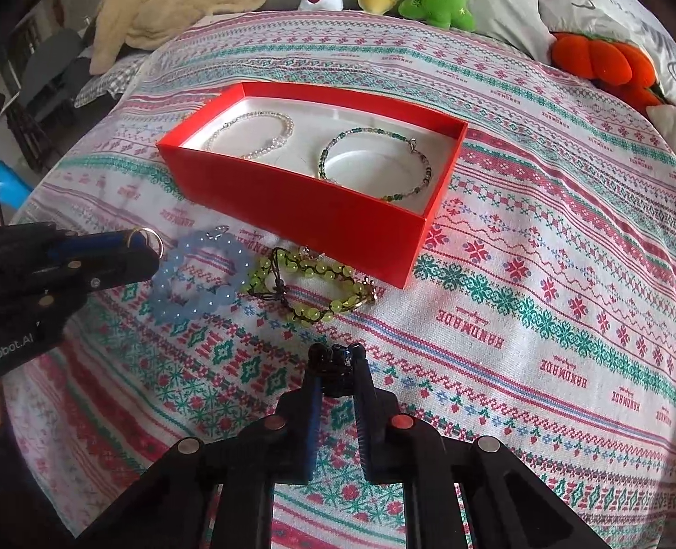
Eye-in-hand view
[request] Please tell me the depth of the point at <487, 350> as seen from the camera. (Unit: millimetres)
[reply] 130 millimetres from the camera.
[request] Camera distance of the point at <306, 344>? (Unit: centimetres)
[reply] Maybe 13.9 centimetres.
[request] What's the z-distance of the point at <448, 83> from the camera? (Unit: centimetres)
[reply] Estimated at 26.3 centimetres.
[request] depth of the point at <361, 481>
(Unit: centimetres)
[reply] 9.5 centimetres or so.
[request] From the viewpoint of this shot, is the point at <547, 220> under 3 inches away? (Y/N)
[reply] N
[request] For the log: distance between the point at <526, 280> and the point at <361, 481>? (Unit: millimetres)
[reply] The distance is about 143 millimetres.
